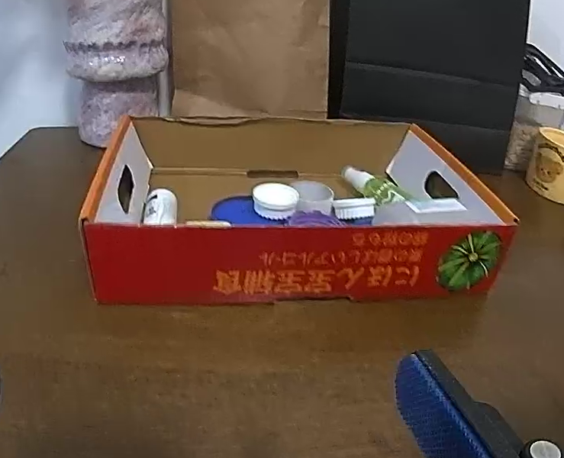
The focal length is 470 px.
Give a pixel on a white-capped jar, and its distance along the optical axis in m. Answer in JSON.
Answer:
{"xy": [273, 198], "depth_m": 0.406}

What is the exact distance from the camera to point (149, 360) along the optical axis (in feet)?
0.912

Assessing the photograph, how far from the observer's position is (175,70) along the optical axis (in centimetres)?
57.6

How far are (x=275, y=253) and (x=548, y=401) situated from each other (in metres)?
0.222

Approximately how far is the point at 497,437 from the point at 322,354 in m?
0.231

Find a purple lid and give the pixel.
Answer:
(314, 220)

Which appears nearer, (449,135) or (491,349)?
(491,349)

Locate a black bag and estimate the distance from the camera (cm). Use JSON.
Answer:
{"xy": [429, 33], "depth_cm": 51.8}

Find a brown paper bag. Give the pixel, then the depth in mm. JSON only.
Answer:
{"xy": [249, 30], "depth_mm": 542}

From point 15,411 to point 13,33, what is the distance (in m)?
0.565

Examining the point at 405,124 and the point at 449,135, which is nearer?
the point at 405,124

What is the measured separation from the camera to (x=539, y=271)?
412 millimetres

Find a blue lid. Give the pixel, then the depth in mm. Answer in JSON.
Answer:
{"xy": [233, 210], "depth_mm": 416}

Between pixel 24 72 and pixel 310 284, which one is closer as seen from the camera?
pixel 310 284

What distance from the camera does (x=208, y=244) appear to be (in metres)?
0.297

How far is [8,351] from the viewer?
0.261 m

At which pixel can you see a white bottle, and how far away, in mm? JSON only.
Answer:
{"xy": [162, 207], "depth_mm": 388}

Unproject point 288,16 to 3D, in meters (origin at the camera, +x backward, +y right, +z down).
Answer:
(-0.537, 0.016, -0.259)

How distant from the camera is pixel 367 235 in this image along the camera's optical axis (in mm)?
314

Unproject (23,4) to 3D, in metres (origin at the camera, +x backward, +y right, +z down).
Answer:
(-0.539, -0.355, -0.322)

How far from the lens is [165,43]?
1.783ft

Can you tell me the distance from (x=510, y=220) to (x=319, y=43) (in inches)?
13.14

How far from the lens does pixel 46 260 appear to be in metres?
0.350
